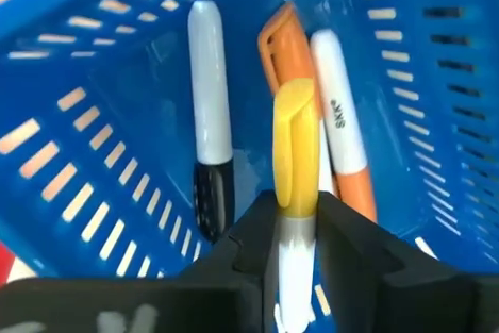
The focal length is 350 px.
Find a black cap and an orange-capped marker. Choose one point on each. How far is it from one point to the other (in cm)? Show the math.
Black cap: at (213, 197), depth ≈ 12.6 cm
Orange-capped marker: at (331, 132), depth ≈ 12.1 cm
Offset across the image ≈ 4.8 cm
Depth offset = 12.6 − 12.1 = 0.5 cm
Straight-line distance = √(offset across the image² + depth offset²) = √(4.8² + 0.5²) = 4.8 cm
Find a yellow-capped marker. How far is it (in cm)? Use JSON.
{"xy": [293, 163], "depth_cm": 9.2}
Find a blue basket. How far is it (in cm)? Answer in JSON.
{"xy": [475, 110], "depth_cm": 9.0}
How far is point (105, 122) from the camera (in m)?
0.113
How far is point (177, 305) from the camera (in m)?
0.035
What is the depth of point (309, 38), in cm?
11.6
